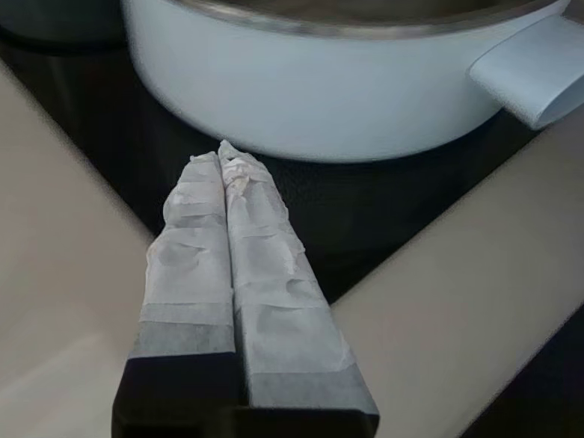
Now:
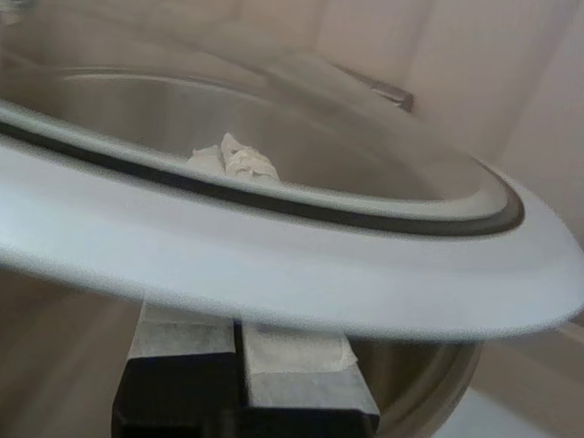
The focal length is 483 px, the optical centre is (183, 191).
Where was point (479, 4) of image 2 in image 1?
out of view
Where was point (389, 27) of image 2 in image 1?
out of view
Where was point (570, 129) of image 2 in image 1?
out of view
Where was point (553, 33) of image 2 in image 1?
out of view
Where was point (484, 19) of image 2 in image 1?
out of view
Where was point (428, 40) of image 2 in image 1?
out of view
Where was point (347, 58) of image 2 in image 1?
out of view
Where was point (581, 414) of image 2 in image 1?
out of view
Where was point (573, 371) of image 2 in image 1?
out of view
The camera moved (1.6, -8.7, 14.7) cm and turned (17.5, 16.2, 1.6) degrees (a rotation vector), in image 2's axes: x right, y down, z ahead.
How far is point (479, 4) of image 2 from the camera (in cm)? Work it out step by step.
Same point in image 1: out of view, so can't triangulate
Depth by eye ≈ 29.5 cm
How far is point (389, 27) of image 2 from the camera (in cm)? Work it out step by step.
Same point in image 1: out of view, so can't triangulate
Depth by eye ≈ 33.7 cm
